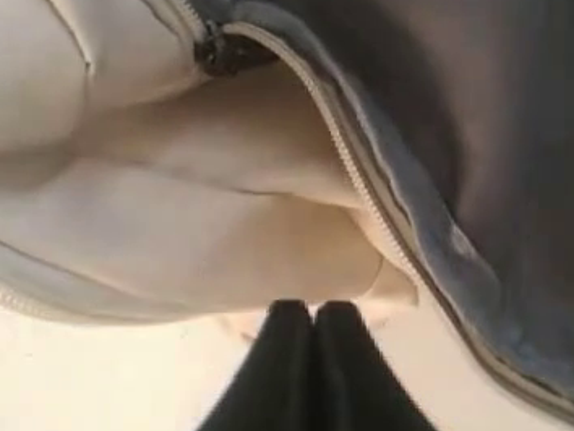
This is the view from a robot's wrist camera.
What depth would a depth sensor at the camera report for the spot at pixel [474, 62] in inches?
8.5
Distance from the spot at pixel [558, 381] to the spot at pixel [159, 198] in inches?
4.8
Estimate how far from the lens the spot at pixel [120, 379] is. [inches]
12.9
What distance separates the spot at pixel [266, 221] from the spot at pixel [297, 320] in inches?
4.1
